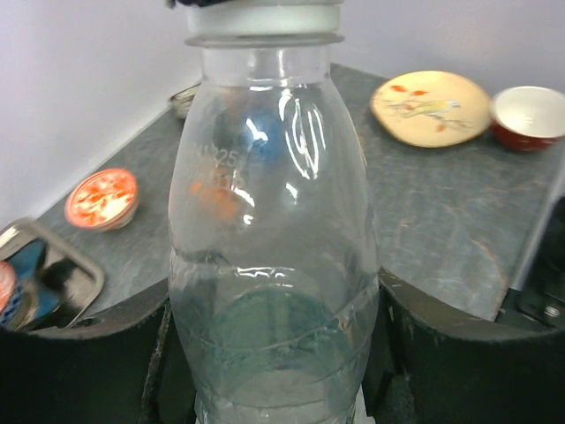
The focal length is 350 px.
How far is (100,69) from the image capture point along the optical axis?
631 mm

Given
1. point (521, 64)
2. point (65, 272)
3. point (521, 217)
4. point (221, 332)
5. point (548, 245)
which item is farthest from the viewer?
point (521, 64)

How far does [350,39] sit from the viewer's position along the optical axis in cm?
75.0

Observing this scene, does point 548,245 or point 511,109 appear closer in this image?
point 548,245

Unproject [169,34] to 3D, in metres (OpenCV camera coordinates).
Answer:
(-0.246, -0.374, 0.715)

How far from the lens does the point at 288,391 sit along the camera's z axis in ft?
0.260

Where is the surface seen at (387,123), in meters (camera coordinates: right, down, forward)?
(0.176, -0.159, 0.611)

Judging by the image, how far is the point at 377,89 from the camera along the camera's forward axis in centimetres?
69.4

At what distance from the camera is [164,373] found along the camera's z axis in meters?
0.085

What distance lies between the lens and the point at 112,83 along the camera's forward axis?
2.169ft

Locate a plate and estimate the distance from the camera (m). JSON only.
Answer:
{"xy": [431, 106], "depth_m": 0.634}

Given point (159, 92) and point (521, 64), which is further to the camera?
point (159, 92)

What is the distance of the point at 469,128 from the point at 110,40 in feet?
2.160

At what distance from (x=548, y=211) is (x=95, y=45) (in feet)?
2.583

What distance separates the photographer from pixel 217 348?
78 millimetres

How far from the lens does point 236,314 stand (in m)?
0.076

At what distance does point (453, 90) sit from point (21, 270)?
0.790 m

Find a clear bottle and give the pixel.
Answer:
[274, 229]

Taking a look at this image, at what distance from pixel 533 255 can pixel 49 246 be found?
0.736 metres

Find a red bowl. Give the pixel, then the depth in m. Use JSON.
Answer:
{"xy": [530, 115], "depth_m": 0.555}
